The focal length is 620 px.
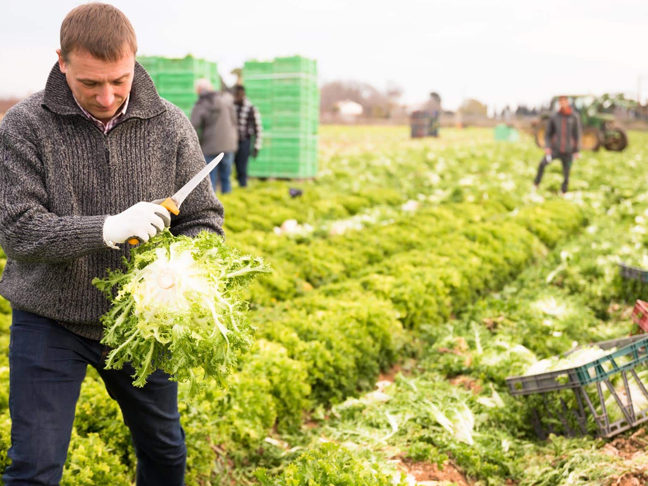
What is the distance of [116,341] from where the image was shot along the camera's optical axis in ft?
8.49

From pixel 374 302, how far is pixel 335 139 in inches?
1328

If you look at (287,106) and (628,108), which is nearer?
(287,106)

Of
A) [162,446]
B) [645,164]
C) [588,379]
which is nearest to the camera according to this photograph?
[162,446]

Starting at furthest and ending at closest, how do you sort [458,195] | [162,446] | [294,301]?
[458,195] → [294,301] → [162,446]

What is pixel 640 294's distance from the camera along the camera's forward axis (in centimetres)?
759

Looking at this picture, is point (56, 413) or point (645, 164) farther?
point (645, 164)

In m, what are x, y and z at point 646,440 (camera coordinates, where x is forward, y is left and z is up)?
(4.41, -2.33, -1.42)

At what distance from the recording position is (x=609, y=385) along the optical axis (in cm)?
439

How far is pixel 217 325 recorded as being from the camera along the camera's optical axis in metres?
2.66

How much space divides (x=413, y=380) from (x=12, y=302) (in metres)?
3.63

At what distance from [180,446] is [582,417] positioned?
2933 mm

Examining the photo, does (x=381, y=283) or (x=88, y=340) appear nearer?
(x=88, y=340)

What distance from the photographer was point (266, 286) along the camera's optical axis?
753cm

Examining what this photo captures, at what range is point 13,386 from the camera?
2.66 metres

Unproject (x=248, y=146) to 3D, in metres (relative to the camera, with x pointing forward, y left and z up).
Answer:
(14.47, 1.75, 2.24)

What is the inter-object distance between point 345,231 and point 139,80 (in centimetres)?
813

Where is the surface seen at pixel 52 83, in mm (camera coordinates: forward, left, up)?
(2640, 1135, 669)

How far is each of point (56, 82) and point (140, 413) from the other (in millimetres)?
1563

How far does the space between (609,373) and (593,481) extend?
877mm

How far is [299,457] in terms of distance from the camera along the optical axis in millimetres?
3741

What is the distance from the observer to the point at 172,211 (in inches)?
105

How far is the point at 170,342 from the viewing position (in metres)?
2.59
